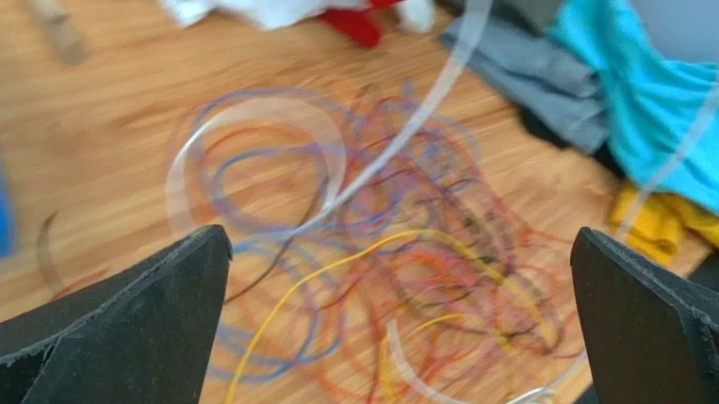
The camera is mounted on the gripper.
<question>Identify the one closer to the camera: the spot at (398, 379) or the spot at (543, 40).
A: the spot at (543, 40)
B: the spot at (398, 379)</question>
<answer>B</answer>
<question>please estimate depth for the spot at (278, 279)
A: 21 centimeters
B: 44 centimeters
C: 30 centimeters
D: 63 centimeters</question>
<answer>B</answer>
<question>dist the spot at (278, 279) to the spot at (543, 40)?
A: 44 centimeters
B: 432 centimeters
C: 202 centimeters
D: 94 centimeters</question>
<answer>A</answer>
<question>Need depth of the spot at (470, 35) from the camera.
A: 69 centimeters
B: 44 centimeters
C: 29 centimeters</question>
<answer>A</answer>
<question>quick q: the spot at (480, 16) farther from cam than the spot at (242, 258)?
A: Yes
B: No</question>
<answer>A</answer>
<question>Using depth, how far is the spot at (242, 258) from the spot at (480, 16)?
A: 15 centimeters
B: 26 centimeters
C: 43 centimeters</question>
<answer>C</answer>
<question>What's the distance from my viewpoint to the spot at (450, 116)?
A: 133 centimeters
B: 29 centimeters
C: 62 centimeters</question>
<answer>C</answer>
